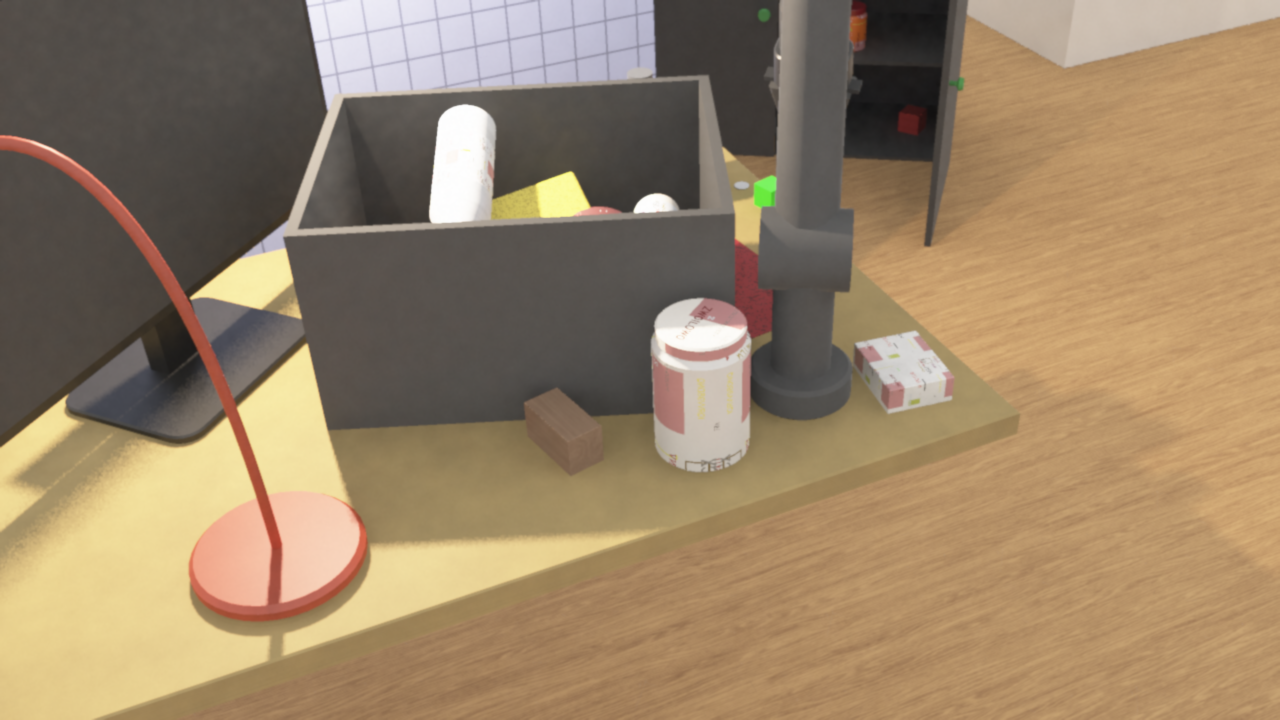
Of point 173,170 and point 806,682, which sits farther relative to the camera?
point 806,682

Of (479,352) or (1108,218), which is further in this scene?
(1108,218)

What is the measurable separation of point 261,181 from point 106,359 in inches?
10.57

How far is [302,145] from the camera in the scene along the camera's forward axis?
1.454 metres

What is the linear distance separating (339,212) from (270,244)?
52.7cm

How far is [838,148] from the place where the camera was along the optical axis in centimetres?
115.6

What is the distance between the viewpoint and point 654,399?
3.912ft

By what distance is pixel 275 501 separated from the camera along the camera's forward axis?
3.829ft

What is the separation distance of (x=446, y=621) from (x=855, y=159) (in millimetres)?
2222

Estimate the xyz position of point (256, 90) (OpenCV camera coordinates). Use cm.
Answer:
(-40.2, -28.2, 136.3)

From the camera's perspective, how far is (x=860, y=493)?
2.141 meters

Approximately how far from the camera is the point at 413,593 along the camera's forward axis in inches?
43.05

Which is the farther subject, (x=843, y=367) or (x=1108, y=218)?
(x=1108, y=218)

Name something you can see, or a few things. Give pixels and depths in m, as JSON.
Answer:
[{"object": "block", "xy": [564, 431], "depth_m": 1.194}, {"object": "bottle", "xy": [463, 166], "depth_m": 1.292}]

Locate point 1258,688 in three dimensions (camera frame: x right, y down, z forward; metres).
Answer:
(0.851, 0.452, 1.790)

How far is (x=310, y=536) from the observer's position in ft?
3.702

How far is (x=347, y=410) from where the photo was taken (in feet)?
4.142

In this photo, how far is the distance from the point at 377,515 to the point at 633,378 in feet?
0.895
